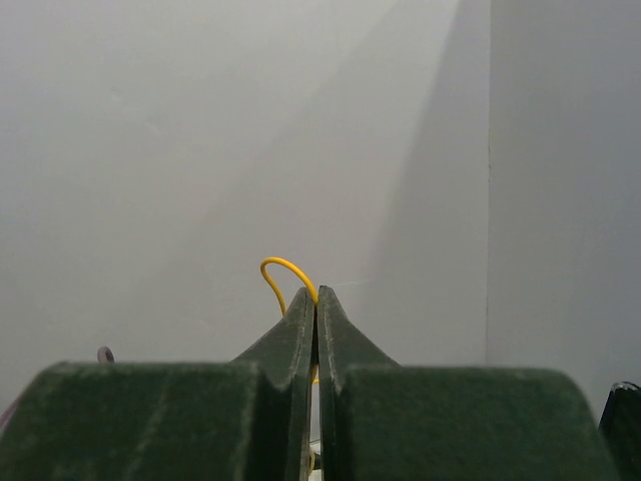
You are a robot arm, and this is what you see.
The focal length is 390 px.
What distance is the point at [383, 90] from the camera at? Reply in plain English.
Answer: The camera depth at the point at [383, 90] is 27.8 inches.
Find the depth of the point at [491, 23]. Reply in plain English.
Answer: The distance from the camera to the point at [491, 23] is 28.5 inches.
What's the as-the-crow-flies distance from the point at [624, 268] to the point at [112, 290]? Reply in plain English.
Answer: The Euclidean distance from the point at [624, 268] to the point at [112, 290] measures 32.3 inches.
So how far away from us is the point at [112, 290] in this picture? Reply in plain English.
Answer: The distance between the lens and the point at [112, 290] is 26.6 inches.
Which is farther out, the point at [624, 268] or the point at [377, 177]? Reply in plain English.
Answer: Between the point at [624, 268] and the point at [377, 177], the object deeper in the scene is the point at [377, 177].
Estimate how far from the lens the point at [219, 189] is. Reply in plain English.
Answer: The point at [219, 189] sits 26.7 inches from the camera.
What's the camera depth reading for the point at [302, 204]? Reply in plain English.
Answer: The camera sees the point at [302, 204] at a depth of 28.6 inches.
